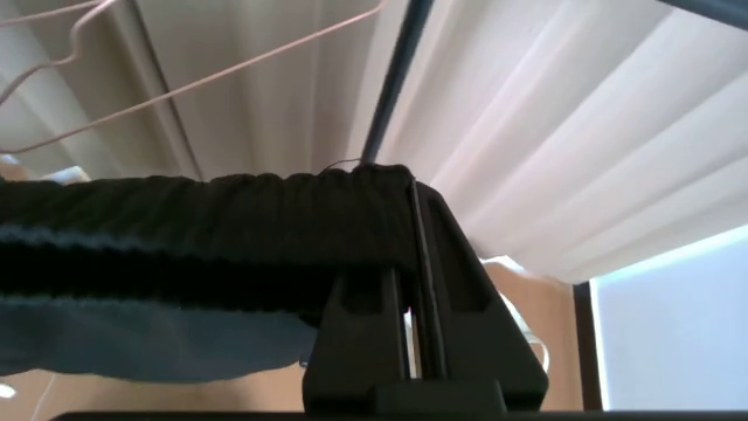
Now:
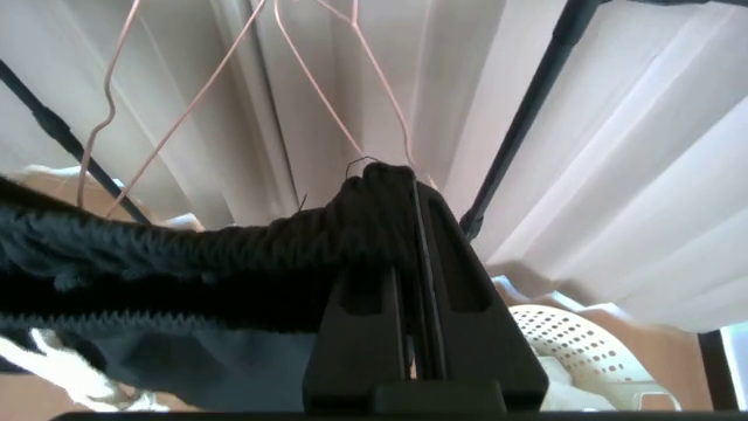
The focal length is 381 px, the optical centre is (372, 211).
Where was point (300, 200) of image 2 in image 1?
[196, 158]
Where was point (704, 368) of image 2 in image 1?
[575, 312]
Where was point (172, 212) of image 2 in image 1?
[54, 166]
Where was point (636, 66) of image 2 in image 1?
[524, 36]
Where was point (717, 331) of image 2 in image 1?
[586, 282]
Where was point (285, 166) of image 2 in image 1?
[177, 121]
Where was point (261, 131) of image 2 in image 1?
[143, 79]
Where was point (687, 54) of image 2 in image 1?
[567, 29]
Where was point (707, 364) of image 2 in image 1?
[578, 308]
